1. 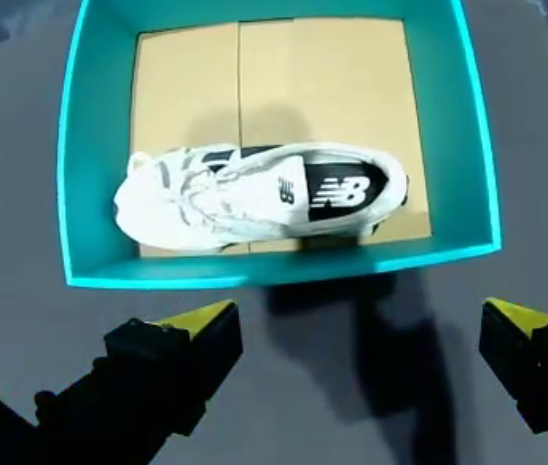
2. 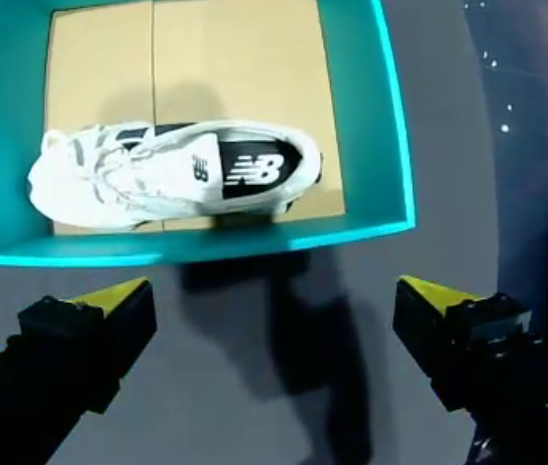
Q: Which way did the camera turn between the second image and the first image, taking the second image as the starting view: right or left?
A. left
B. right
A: A.
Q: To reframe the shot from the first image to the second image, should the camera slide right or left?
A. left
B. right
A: B.
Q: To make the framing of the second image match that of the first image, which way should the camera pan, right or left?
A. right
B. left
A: B.
